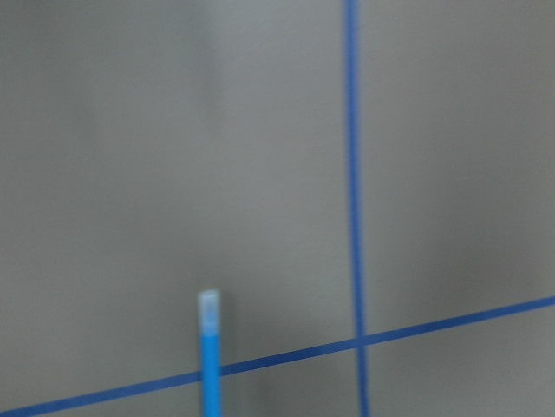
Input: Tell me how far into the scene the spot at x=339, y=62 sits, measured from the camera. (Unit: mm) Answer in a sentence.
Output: Looking through the camera, the spot at x=339, y=62 is about 332 millimetres away.
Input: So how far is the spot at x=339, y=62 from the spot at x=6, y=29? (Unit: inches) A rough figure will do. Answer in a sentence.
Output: Taking depth into account, the spot at x=339, y=62 and the spot at x=6, y=29 are 10 inches apart.
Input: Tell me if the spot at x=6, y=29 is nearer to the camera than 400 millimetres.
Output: Yes
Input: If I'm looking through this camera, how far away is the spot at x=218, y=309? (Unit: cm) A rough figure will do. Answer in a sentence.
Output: The estimated depth of the spot at x=218, y=309 from the camera is 35 centimetres.
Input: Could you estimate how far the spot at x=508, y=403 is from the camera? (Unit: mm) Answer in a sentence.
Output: The spot at x=508, y=403 has a depth from the camera of 424 millimetres.
